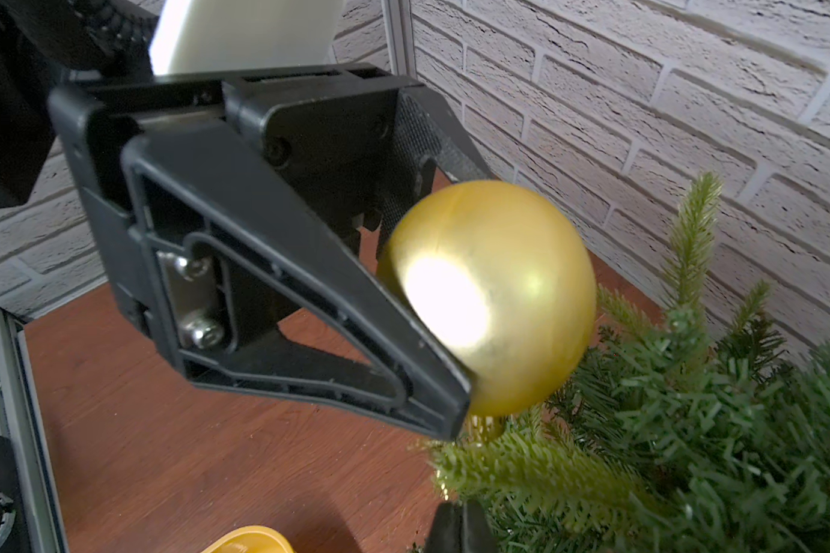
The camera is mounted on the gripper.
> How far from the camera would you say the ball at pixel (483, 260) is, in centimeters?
9.0 cm
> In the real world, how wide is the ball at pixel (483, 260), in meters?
0.043 m
